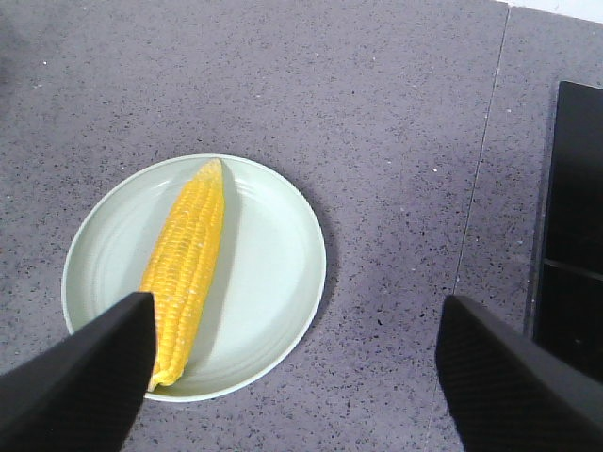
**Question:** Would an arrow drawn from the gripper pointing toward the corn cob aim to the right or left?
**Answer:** Left.

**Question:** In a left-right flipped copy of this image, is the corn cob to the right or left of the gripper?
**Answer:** Right.

